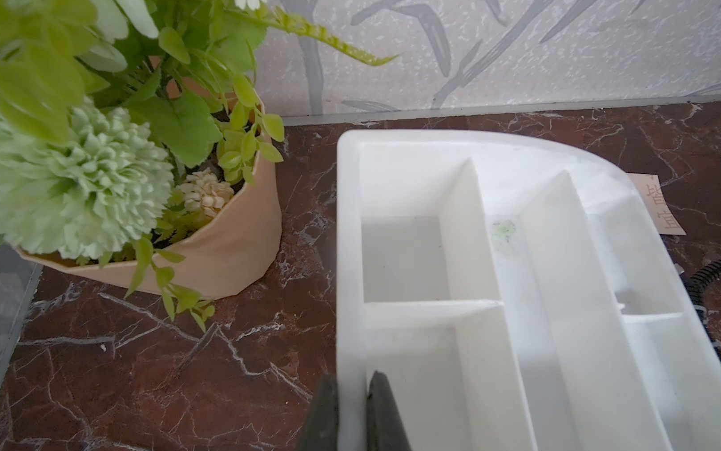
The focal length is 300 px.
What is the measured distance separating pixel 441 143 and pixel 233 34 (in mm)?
122

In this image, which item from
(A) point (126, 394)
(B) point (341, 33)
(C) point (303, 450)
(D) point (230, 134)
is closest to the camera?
(C) point (303, 450)

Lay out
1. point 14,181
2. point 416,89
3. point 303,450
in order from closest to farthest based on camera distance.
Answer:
point 303,450
point 14,181
point 416,89

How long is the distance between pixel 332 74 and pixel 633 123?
49.9 centimetres

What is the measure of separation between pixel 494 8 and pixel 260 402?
530mm

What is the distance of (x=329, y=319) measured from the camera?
14.05 inches

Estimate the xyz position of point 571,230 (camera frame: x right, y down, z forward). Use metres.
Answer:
(0.107, 0.002, 0.153)

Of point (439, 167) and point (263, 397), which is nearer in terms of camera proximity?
point (439, 167)

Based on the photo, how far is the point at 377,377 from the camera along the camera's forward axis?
0.300ft

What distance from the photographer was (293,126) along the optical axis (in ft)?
1.54

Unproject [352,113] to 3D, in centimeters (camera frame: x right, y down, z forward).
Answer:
(-1.4, -17.4, 49.5)

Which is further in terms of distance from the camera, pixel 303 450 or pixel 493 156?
pixel 493 156

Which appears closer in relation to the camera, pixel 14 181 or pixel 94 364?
pixel 14 181

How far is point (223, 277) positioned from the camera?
280 millimetres

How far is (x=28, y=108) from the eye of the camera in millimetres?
84

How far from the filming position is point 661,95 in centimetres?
55.3

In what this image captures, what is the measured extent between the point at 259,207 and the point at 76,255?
5.64 inches

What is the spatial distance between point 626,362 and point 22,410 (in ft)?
1.69

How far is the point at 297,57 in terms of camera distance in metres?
0.42

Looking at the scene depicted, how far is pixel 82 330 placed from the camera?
0.34 metres

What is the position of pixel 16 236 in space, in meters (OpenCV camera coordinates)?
(-0.125, 0.004, 0.106)

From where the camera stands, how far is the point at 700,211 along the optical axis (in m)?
0.44

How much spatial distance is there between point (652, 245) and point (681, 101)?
58.2 cm
